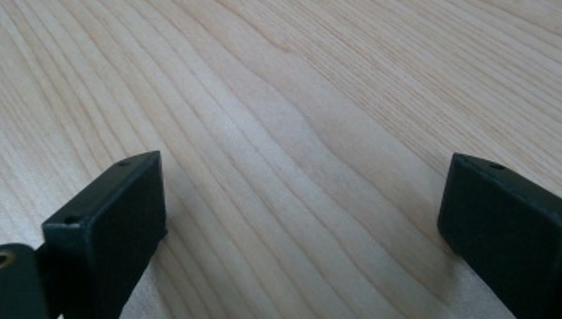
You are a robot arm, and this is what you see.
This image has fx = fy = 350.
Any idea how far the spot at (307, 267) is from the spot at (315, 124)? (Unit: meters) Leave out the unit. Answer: 0.047
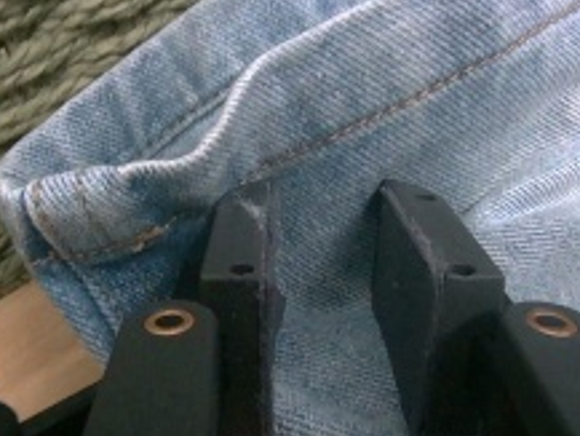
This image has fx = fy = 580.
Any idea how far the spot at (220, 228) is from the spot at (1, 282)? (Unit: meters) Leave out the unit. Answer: 0.075
